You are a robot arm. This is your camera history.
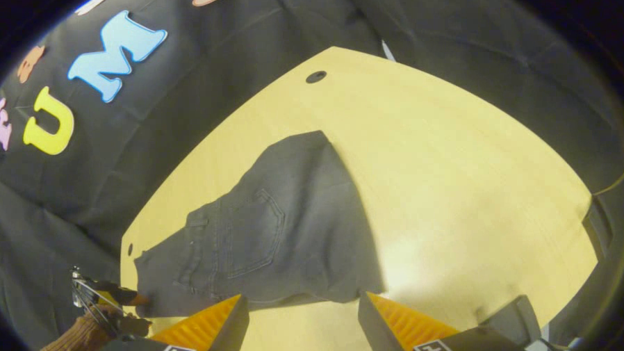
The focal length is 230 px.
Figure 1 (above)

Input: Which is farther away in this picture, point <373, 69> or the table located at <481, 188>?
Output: point <373, 69>
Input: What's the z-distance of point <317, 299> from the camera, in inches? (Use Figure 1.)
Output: 8.8 in
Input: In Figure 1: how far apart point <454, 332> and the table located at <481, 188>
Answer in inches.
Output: 7.6 in
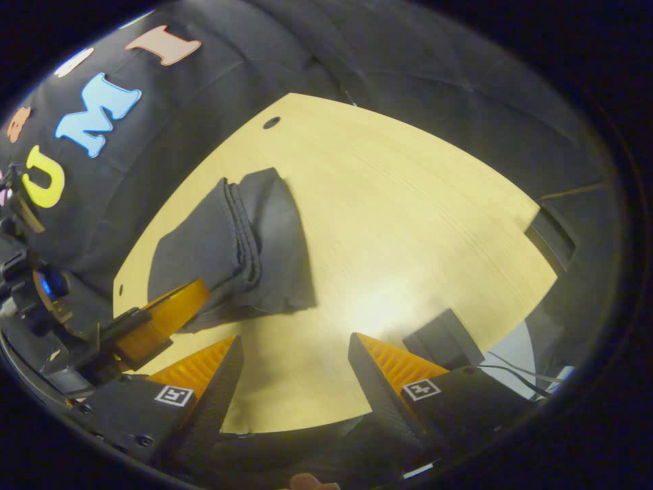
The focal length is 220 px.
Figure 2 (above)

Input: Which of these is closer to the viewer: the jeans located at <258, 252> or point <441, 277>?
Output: point <441, 277>
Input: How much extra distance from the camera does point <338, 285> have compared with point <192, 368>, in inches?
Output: 6.6 in
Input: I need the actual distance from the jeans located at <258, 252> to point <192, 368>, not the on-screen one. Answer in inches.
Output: 8.3 in
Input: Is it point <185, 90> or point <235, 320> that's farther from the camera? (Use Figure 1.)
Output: point <185, 90>
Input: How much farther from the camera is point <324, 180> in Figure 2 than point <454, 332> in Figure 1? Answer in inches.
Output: 10.2 in
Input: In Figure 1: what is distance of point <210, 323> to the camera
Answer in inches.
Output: 3.4 in
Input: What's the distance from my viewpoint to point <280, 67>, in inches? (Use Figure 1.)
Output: 32.1 in
